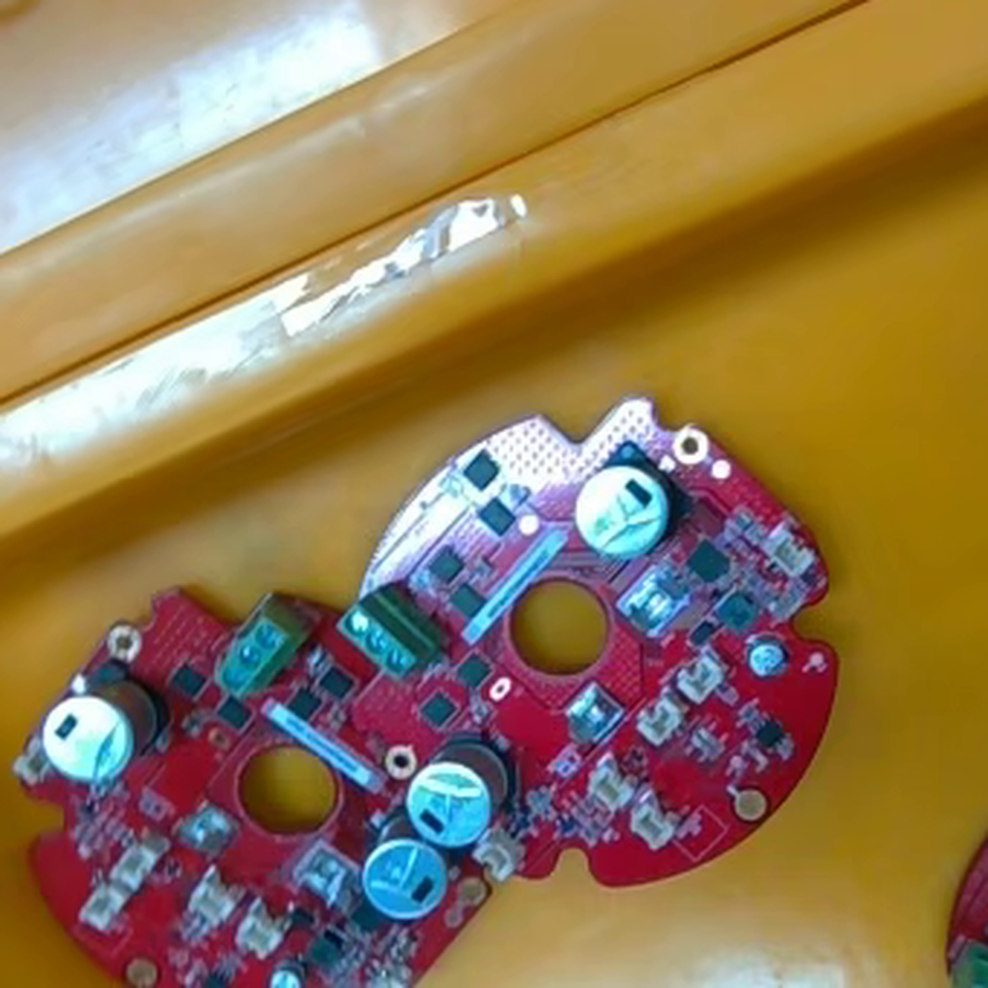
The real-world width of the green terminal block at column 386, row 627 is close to 0.016 m.
